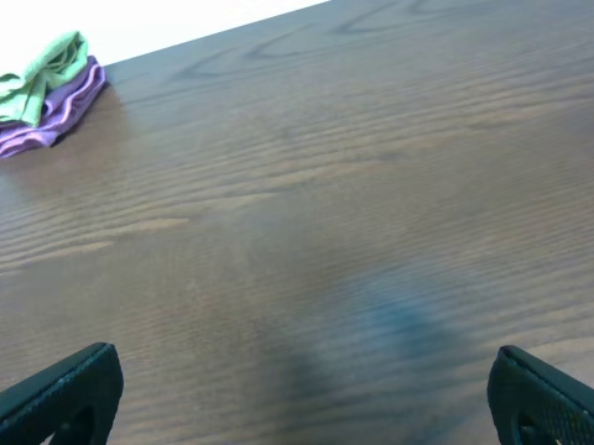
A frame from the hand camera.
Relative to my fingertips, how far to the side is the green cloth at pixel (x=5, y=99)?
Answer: Left by 28.4 centimetres
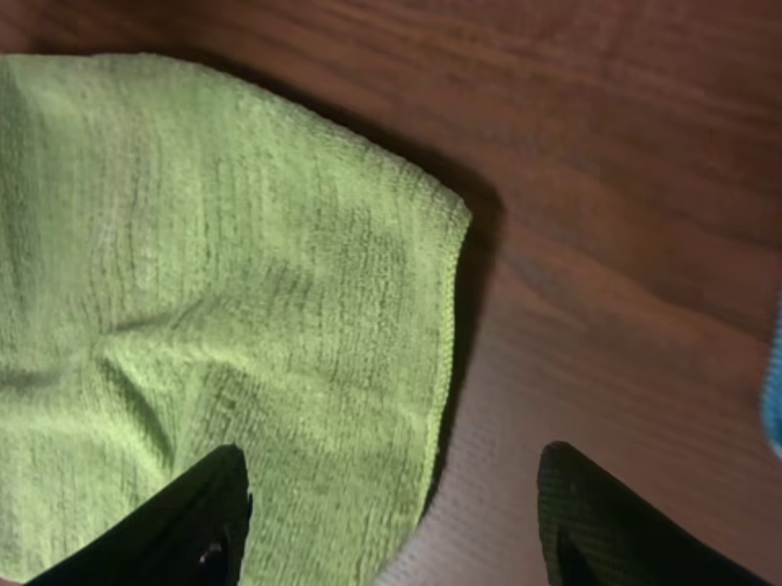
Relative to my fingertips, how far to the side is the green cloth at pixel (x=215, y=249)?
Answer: Left by 7.8 centimetres
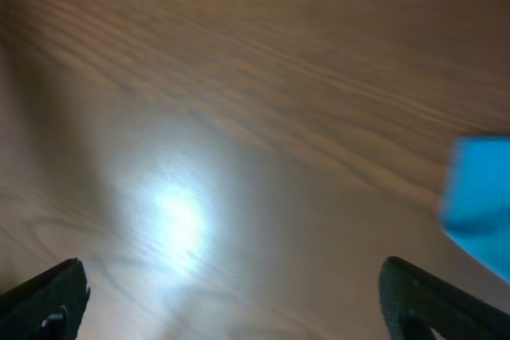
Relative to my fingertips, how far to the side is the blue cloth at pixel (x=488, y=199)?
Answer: Right by 22.7 centimetres
